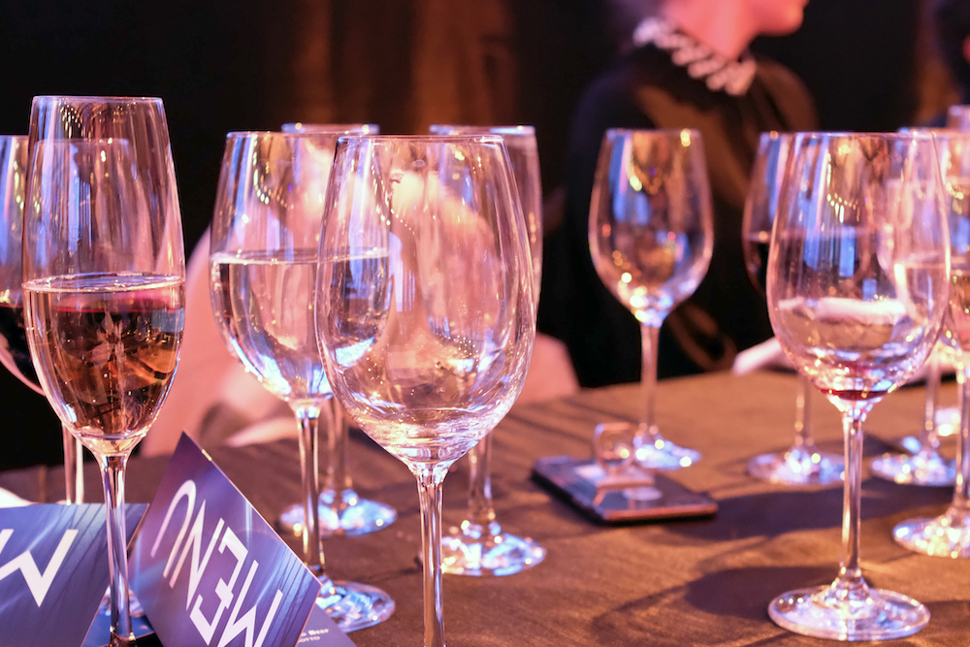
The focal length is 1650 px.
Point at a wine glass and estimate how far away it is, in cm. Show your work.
Position in the image: (856, 323)
Opposite edges: (849, 637), (864, 137)
Apparent span = √((864 - 849)² + (637 - 137)²) = 500 px
Actual span ≈ 21.7 cm
Distance from the camera = focal length · actual span / apparent span = 1650 · 21.7 / 500 = 71.6 cm
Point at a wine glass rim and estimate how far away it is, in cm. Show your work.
Position in the image: (425, 138)
Opposite edges: (338, 140), (501, 138)
Apparent span = √((501 - 338)² + (140 - 138)²) = 163 px
Actual span ≈ 5.9 cm
Distance from the camera = focal length · actual span / apparent span = 1650 · 5.9 / 163 = 59.7 cm
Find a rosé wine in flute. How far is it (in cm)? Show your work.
Position in the image: (106, 351)
Opposite edges: (98, 275), (115, 450)
Apparent span = √((115 - 98)² + (450 - 275)²) = 176 px
Actual span ≈ 6.7 cm
Distance from the camera = focal length · actual span / apparent span = 1650 · 6.7 / 176 = 62.8 cm
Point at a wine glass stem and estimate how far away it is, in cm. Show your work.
Position in the image: (852, 495)
Opposite edges: (850, 582), (856, 405)
Apparent span = √((856 - 850)² + (582 - 405)²) = 177 px
Actual span ≈ 7.9 cm
Distance from the camera = focal length · actual span / apparent span = 1650 · 7.9 / 177 = 73.6 cm
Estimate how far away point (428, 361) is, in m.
0.590
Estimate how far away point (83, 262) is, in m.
0.627
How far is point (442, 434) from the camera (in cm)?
59.7
